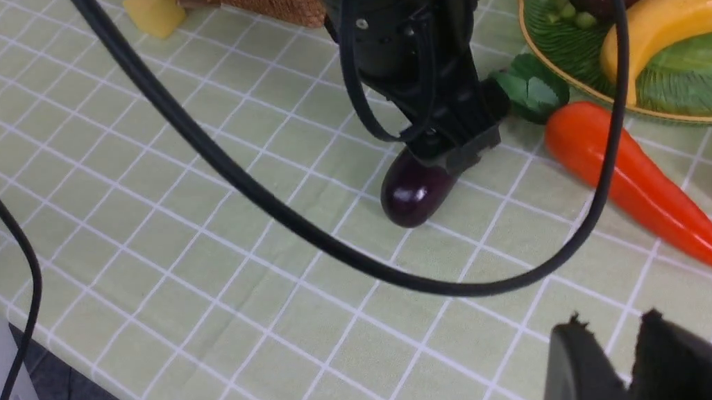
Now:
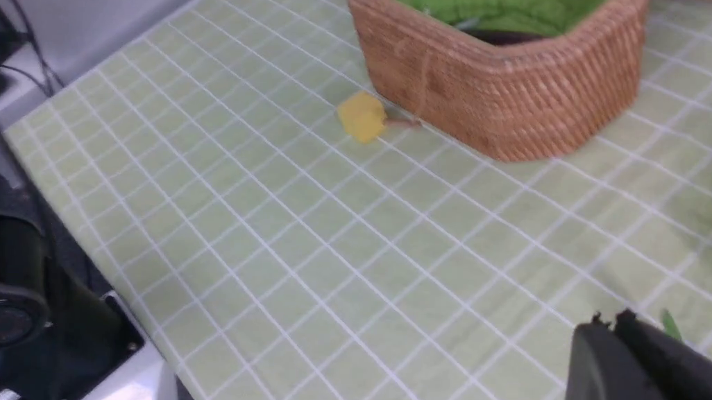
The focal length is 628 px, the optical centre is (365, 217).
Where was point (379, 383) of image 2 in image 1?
[238, 266]
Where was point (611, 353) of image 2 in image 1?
on the gripper
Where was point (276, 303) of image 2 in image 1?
[105, 220]
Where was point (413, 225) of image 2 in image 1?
[238, 108]
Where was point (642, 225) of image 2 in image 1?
hidden
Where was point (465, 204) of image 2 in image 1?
[287, 75]
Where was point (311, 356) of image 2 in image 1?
[157, 261]
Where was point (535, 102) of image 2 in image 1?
out of view
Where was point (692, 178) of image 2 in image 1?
[492, 5]
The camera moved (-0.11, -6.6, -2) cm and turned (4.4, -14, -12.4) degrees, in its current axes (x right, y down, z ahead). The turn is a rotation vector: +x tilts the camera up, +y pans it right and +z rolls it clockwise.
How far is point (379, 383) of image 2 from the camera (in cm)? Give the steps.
In image 1: (238, 266)
Lens distortion: small
Without the rotation = (238, 266) rotated by (-4.4, 14, 12.4) degrees = (379, 302)
Disparity in y = 302 - 383 = -81 px
Pixels from centre = 302 - 217 = 85 px
Depth = (focal length * move down - pixels from centre * move ahead) / disparity = (628 * (-6.6) - 85 * (-2)) / (-81) = (-4144.8 - (-170)) / (-81) = -3974.8 / (-81) = 49.1 cm
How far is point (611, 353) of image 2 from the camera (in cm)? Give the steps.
In image 1: it moves with the camera, so can't triangulate
Depth by eye ≈ 9.8 cm
